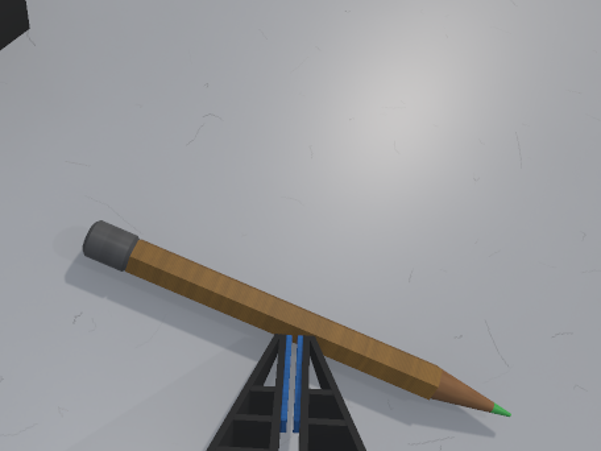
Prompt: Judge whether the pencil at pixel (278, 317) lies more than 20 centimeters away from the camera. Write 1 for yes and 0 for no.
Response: 0

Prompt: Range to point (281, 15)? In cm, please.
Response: About 22.4 centimeters

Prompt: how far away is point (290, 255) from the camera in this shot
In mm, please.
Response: About 183 millimeters

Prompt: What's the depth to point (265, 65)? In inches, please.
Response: About 8.4 inches

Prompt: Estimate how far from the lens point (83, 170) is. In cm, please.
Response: About 17.9 centimeters

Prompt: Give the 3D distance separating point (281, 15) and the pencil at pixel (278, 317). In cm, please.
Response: About 11.2 centimeters

